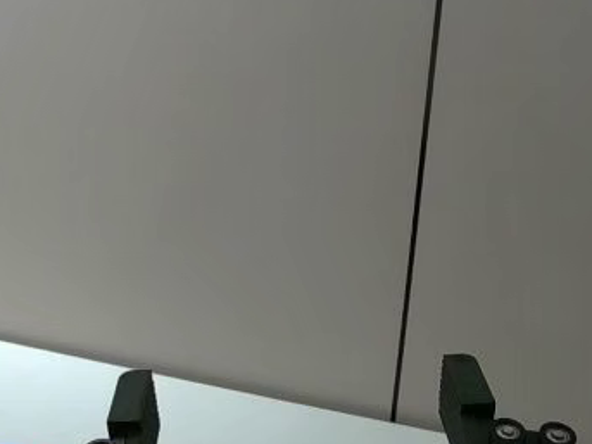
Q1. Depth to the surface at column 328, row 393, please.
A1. Around 0.59 m.

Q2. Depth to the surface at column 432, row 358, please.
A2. Around 0.55 m.

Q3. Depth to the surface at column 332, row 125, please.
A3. Around 0.50 m.

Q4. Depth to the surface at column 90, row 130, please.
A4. Around 0.56 m.

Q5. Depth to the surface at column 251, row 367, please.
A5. Around 0.61 m.

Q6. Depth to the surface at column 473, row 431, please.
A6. Around 0.16 m.

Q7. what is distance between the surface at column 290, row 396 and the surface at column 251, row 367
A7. I'd say 0.04 m.

